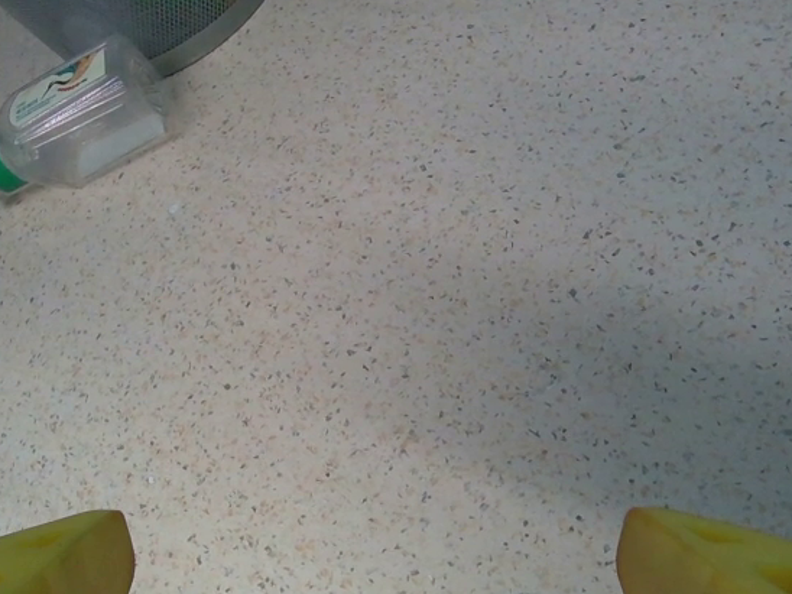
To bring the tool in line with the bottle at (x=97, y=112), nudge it left.
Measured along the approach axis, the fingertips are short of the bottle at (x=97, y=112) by 12 inches.
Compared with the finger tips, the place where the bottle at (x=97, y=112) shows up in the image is higher.
